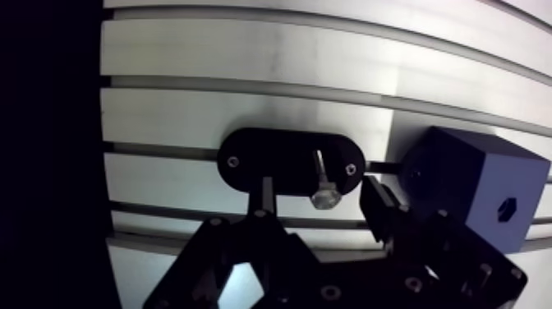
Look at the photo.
Quick one: depth of the slotted aluminium table at 246,58?
a. 20 centimetres b. 13 centimetres
a
What is the depth value of the spot at 459,20?
a. 19 centimetres b. 5 centimetres c. 2 centimetres d. 9 centimetres
a
Estimate the distance that separates the spot at 459,20 and the slotted aluminium table at 246,58.
a. 17 centimetres b. 4 centimetres c. 8 centimetres
a
Not the pixel distance, the real one: how far is the spot at 468,136 from the spot at 137,53?
a. 24 centimetres b. 15 centimetres
a
Give the depth of the spot at 468,136 relative to the camera.
a. 9 centimetres b. 42 centimetres c. 19 centimetres
c
